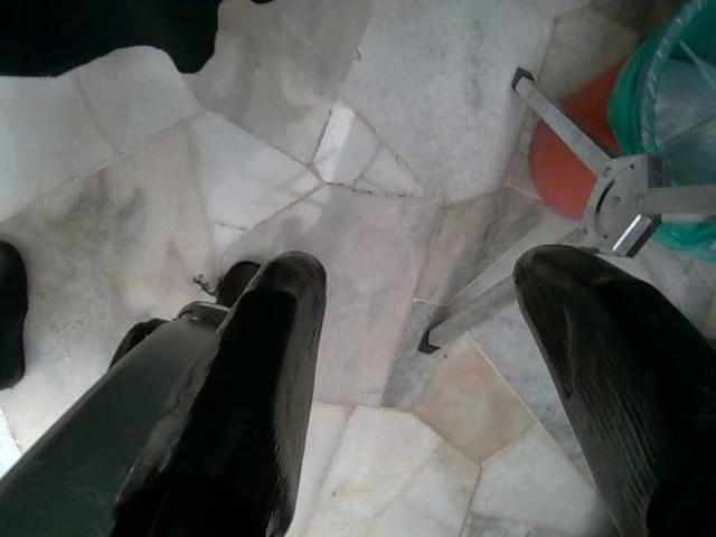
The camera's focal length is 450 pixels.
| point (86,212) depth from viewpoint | 59.1cm. |
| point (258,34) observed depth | 60.2cm. |
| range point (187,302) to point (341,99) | 35.3cm. |
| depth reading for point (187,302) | 62.0cm. |
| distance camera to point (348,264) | 64.9cm. |
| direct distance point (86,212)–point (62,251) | 6.1cm. |
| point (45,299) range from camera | 59.4cm. |
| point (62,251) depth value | 59.2cm. |
